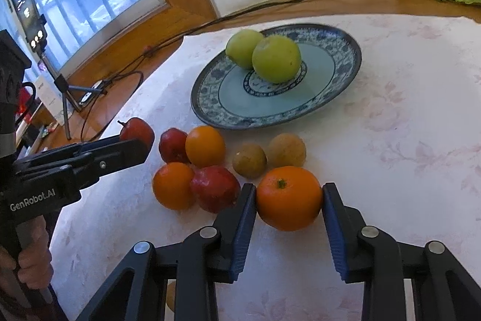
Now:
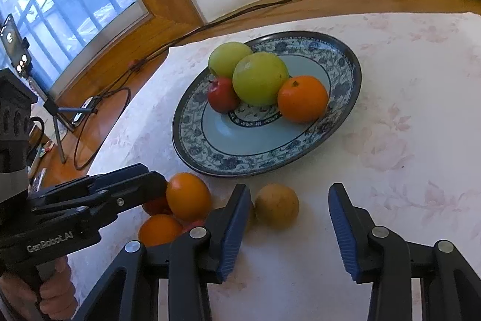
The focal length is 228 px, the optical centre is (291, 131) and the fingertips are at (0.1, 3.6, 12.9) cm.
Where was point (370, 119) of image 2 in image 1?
[369, 92]
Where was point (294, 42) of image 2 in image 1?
[304, 33]
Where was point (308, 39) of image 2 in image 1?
[317, 30]
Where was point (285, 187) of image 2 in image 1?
[294, 136]
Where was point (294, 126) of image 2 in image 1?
[302, 95]
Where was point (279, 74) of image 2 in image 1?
[292, 55]
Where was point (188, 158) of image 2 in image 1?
[206, 118]
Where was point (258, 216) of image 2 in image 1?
[270, 161]
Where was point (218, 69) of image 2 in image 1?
[237, 49]
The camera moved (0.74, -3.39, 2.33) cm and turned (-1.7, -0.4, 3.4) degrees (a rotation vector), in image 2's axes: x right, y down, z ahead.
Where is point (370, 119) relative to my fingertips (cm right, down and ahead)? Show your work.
Same point in image 1: (369, 92)
Lens distortion: small
With the camera's turn undone = (369, 92) rotated by (1.7, 0.4, -3.4) degrees = (369, 80)
Shift in y = 80 - 119 = -39 px
Pixels from centre = 80 - 131 = -51 px
Depth = (focal length · move down - pixels from centre · move ahead) / shift = (228 · (-3.39) - (-51) · 2.33) / (-39) = (-772.92 - (-118.83)) / (-39) = -654.09 / (-39) = 16.8 cm
Right of the camera ≈ 6.1 cm
Down from the camera ≈ -1.0 cm
Offset = (right, down, depth) - fingertips = (6.1, -1.0, 16.8) - (0.1, 3.6, 12.9) = (6.0, -4.6, 3.9) cm
If I closed now, would that point be between the fingertips? no
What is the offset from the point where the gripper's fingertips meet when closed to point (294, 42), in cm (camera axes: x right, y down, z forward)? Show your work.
Same point in image 1: (304, 33)
Lens distortion: too large to triangulate
Depth ≈ 23.3 cm
Right of the camera ≈ 0.4 cm
Down from the camera ≈ -9.6 cm
Offset = (right, down, depth) - fingertips = (0.4, -9.6, 23.3) - (0.1, 3.6, 12.9) = (0.3, -13.2, 10.4) cm
If I closed now, would that point be between the fingertips? no
